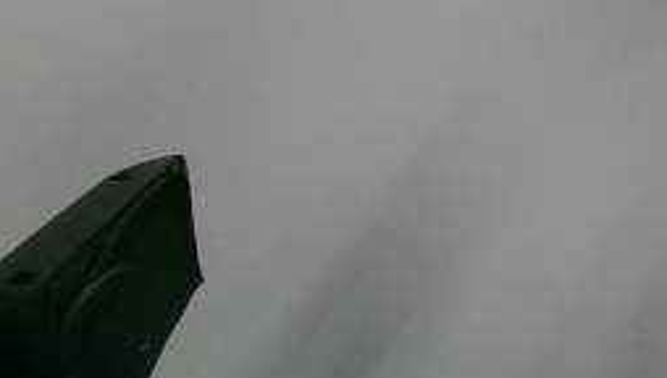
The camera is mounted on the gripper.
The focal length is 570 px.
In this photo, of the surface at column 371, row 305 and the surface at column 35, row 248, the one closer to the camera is the surface at column 35, row 248.
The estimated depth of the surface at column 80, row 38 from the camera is 19.7cm.
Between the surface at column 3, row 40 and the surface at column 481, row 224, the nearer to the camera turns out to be the surface at column 481, row 224.
